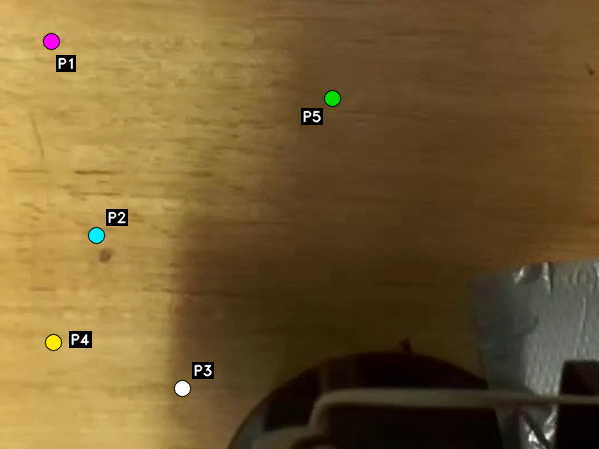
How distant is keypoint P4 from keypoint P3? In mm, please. 41 millimeters
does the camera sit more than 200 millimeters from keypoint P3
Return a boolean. True
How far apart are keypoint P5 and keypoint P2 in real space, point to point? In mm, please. 79 millimeters
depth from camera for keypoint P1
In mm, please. 238 millimeters
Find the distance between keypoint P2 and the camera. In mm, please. 243 millimeters
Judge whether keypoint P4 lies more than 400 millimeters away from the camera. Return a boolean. False
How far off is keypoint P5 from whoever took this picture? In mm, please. 238 millimeters
